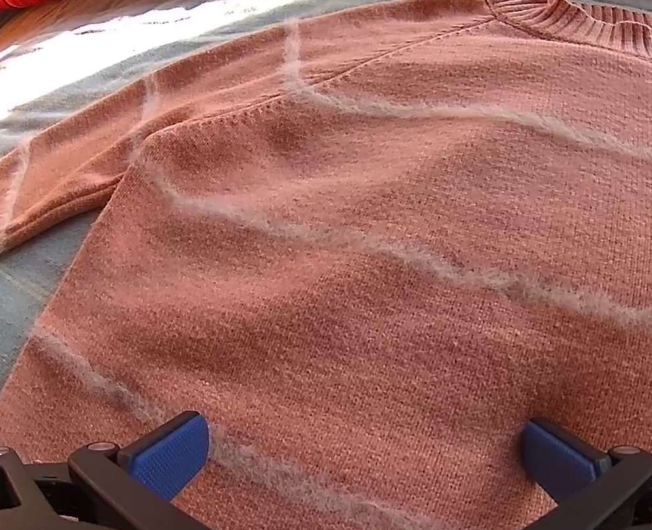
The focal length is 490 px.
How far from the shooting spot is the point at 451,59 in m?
0.241

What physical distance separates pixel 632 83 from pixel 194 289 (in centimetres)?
23.5

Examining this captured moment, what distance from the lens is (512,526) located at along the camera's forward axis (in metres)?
0.112

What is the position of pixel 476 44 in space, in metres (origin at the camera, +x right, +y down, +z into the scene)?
(0.082, -0.128, 0.248)

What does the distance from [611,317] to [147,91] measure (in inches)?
12.34

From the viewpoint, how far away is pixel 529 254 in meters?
0.161

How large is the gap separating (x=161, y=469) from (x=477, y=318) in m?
0.106

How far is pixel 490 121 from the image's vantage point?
201 millimetres

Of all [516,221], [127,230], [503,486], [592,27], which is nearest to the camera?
[503,486]

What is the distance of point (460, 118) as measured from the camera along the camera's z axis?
21.0 centimetres

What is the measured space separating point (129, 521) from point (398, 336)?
0.108 metres

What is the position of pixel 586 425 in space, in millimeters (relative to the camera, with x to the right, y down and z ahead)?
(76, 46, 122)

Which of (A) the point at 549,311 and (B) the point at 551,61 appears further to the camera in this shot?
(B) the point at 551,61

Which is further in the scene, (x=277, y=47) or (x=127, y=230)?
(x=277, y=47)

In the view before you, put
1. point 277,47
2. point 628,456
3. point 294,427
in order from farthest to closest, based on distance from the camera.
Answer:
1. point 277,47
2. point 294,427
3. point 628,456

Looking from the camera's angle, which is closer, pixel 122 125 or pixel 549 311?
pixel 549 311

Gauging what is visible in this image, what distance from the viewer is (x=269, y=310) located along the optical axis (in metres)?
0.171

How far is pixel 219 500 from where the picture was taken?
0.449 ft

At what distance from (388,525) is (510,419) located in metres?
0.047

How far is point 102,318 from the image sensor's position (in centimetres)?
19.0

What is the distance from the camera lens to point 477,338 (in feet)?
0.483

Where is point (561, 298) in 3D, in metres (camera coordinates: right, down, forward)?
(0.078, 0.010, 0.147)

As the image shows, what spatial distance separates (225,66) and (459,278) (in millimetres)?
231
